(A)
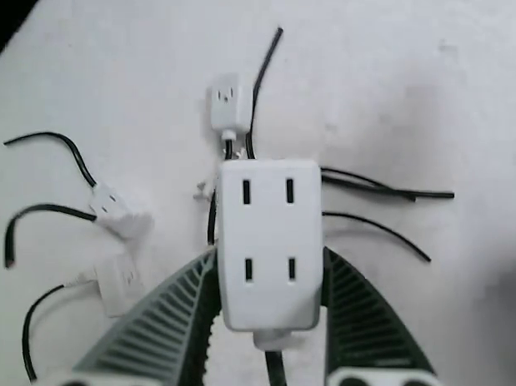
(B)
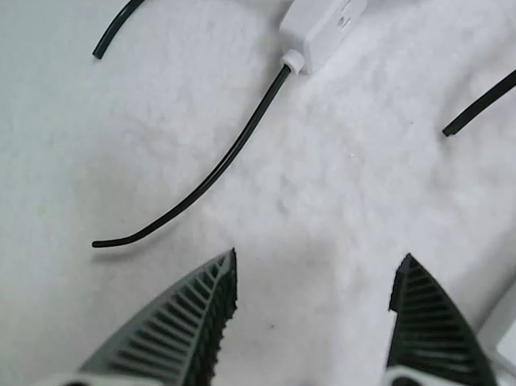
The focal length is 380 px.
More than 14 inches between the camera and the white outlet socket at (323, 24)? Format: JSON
{"estimate": false}
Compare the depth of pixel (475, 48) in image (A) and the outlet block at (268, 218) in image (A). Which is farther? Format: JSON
{"estimate": "pixel (475, 48) in image (A)"}
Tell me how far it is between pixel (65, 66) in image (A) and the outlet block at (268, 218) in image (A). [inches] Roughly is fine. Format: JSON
{"estimate_in": 12}
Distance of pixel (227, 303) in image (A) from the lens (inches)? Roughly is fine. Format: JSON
{"estimate_in": 4}
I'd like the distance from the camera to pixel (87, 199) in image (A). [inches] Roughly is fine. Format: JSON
{"estimate_in": 13}
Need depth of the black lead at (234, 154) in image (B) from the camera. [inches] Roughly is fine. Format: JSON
{"estimate_in": 6}
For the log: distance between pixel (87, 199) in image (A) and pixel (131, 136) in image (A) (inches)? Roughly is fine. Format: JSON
{"estimate_in": 3}
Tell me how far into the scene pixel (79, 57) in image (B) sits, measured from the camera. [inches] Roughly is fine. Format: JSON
{"estimate_in": 8}
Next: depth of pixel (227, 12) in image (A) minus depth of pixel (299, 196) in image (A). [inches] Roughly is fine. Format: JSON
{"estimate_in": 7}
